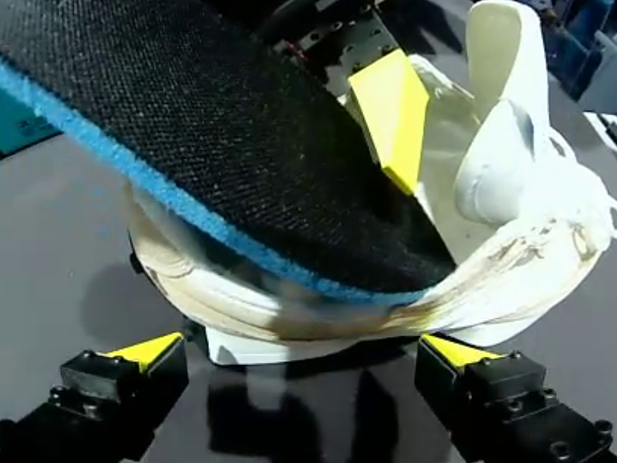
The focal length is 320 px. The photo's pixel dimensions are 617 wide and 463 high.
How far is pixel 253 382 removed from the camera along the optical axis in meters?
0.161

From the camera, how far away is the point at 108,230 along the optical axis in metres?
0.205

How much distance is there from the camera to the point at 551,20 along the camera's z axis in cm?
202.8

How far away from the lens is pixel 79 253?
196 mm

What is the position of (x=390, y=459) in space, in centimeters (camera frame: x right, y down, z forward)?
(4.4, 12.4, 13.8)

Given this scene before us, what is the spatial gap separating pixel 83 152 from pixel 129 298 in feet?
0.547

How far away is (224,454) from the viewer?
140 millimetres

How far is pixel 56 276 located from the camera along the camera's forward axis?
0.187 meters

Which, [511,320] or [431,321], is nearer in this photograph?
[431,321]

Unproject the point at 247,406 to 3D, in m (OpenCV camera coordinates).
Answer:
(-0.034, 0.095, 0.154)

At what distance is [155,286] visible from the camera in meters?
0.186

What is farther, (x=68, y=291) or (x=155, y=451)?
(x=68, y=291)

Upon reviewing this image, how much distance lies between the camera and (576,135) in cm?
25.2

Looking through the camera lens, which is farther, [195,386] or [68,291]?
[68,291]

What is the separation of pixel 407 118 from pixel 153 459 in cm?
21.1

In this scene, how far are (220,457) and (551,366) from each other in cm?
21.2

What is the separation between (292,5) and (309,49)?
27mm

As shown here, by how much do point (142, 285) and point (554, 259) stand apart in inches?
9.52

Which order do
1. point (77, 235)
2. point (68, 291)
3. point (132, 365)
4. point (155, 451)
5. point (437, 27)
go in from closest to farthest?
1. point (132, 365)
2. point (155, 451)
3. point (68, 291)
4. point (77, 235)
5. point (437, 27)

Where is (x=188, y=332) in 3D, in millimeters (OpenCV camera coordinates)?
(-71, 59, 173)

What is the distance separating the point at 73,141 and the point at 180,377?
0.939 feet

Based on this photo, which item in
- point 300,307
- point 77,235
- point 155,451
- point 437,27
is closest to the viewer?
point 300,307

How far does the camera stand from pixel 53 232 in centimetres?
20.5
